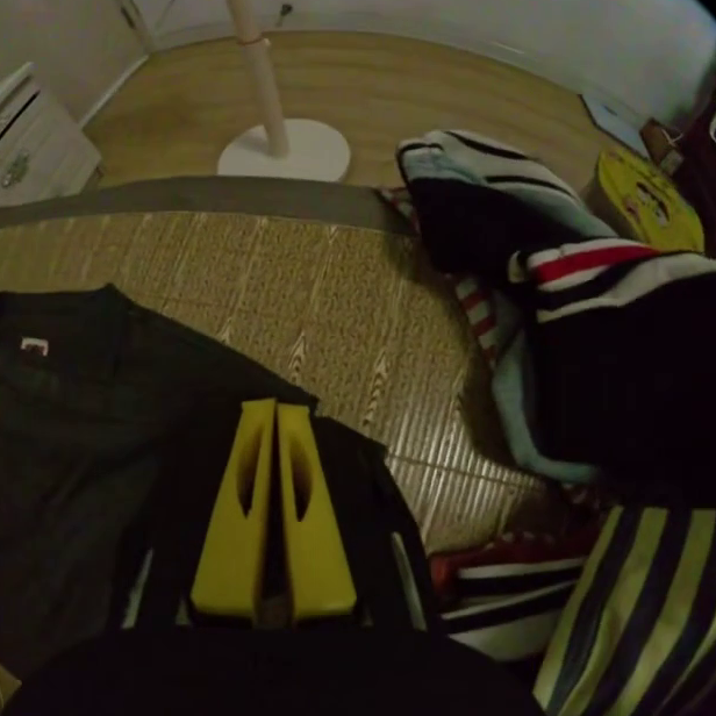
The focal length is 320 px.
1. which one closer to camera, the surface at <216, 158> or the surface at <568, 455>?
the surface at <568, 455>
2. The surface at <169, 194> vs the surface at <515, 530>: is the first one farther from the camera?
yes
3. What's the range from the camera to the surface at <77, 574>? I need it in cm.
14 cm
4. Can you tell how far the surface at <95, 532> is from the camera? I need it in cm.
15 cm
5. what depth is the surface at <434, 141> at
I need it in cm.
20 cm
6. Could you work out the distance between the surface at <169, 194> and the surface at <515, 530>? I need it in cm.
37 cm
